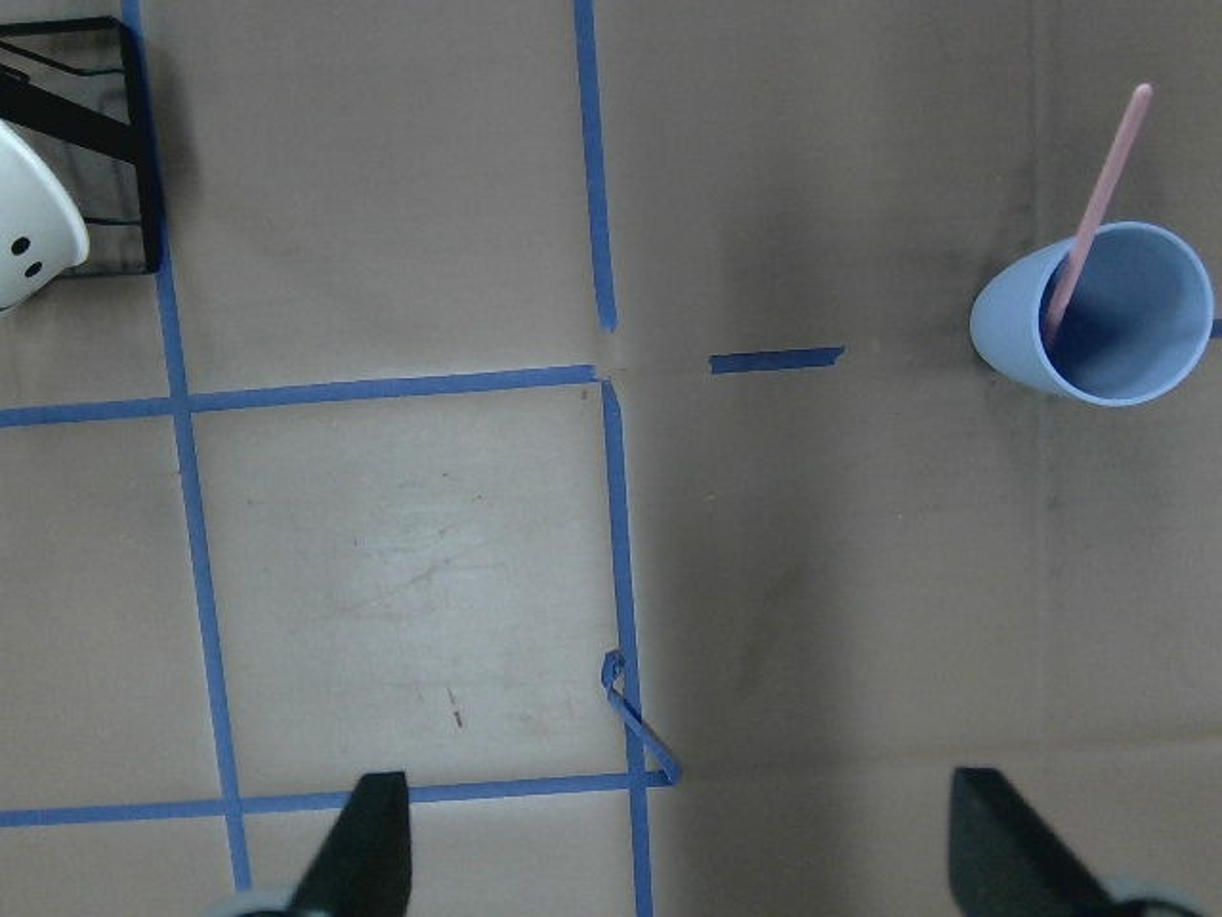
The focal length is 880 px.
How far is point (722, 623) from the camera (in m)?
0.51
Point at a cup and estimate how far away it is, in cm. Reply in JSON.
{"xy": [1138, 316], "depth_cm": 42.1}
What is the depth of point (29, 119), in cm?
38.6
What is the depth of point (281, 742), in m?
0.52
